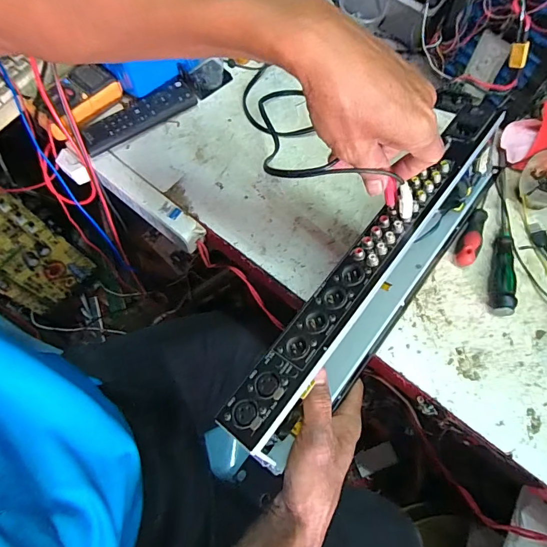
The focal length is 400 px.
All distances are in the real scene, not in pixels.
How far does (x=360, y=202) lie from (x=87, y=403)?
1.246ft

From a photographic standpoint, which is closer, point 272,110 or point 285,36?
point 285,36

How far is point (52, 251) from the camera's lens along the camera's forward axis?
782 mm

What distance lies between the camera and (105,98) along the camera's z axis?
53.7 cm

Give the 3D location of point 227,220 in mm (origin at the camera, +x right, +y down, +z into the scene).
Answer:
(-56, -65, 494)

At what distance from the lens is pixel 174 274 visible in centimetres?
91.2

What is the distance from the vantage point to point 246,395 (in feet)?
1.029

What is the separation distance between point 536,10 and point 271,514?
0.563 meters

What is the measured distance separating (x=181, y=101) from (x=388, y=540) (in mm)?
658

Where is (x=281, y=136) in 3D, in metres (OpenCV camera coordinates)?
(0.010, -0.184, 0.537)

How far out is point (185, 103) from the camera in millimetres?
549

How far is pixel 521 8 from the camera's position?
0.411 meters

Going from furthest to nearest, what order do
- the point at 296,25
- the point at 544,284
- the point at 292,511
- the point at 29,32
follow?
1. the point at 544,284
2. the point at 292,511
3. the point at 29,32
4. the point at 296,25

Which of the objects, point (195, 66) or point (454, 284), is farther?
point (195, 66)

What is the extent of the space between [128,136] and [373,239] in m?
0.360

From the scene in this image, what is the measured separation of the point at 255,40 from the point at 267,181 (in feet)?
0.872

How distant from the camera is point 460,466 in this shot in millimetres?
661

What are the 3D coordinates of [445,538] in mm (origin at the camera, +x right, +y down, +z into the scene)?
(299, 460, 697)

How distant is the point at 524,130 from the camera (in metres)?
0.528

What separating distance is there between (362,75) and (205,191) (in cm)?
28.9

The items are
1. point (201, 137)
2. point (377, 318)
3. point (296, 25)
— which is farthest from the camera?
point (201, 137)

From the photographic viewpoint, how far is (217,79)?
22.66 inches

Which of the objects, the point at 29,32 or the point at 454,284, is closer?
the point at 29,32
